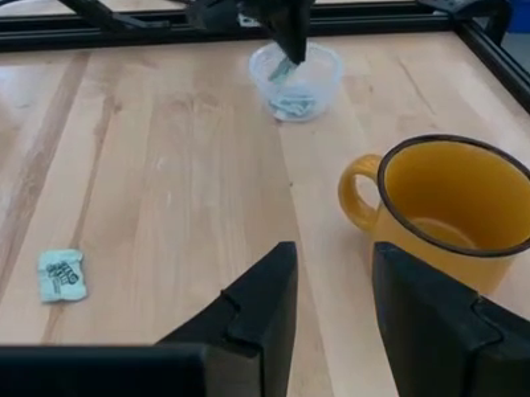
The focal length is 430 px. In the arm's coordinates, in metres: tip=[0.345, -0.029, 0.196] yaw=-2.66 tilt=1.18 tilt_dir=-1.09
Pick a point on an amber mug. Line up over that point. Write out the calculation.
Amber mug: pixel (457, 211)
Spot straight below the gripper: below the picture
Error right in the picture ≈ 0.127 m
Error up in the picture ≈ 0.176 m
Picture right, in the arm's axes = (cos(yaw), sin(yaw)) = (cos(-2.66), sin(-2.66)) = (-0.886, -0.463)
Picture up, in the arm's axes = (-sin(yaw), cos(yaw)) = (0.463, -0.886)
Move = error right · picture right + error up · picture up = 0.127 · (-0.886, -0.463) + 0.176 · (0.463, -0.886) = (-0.031, -0.215) m
Target = tip + move = (0.345, -0.029) + (-0.031, -0.215) = (0.314, -0.244) m
Length of the move = √((-0.031)² + (-0.215)²) = 0.217 m
Lined up before the move (within 0.02 m)? 0.217 ≥ 0.02, so no
